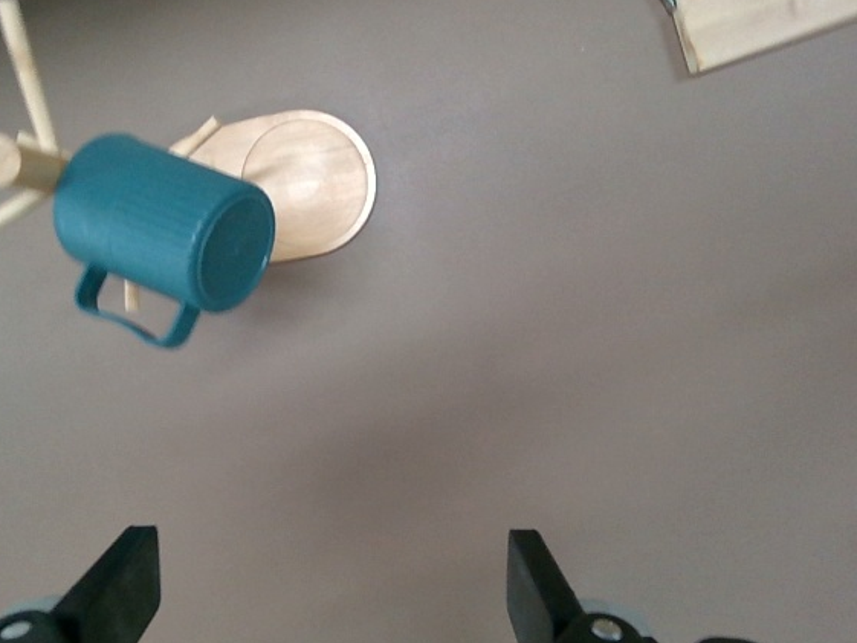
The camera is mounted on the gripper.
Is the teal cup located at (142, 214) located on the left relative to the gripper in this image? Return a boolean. true
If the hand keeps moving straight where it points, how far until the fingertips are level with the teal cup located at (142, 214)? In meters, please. 0.156
